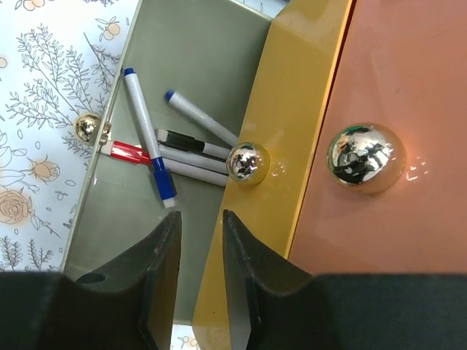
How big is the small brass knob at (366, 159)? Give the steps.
Physical size ≈ 2.1 cm
Opposite edges: (366, 124), (366, 192)
Size in pixels = 192 - 124 = 68 px
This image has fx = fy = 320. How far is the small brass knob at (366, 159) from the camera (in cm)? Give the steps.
Depth = focal length * physical size / size in pixels = 320 * 2.1 / 68 = 9.9 cm
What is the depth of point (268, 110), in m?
0.180
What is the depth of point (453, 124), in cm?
8.6
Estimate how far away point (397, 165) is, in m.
0.095
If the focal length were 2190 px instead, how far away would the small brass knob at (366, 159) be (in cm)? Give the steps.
Depth = focal length * physical size / size in pixels = 2190 * 2.1 / 68 = 67.6 cm
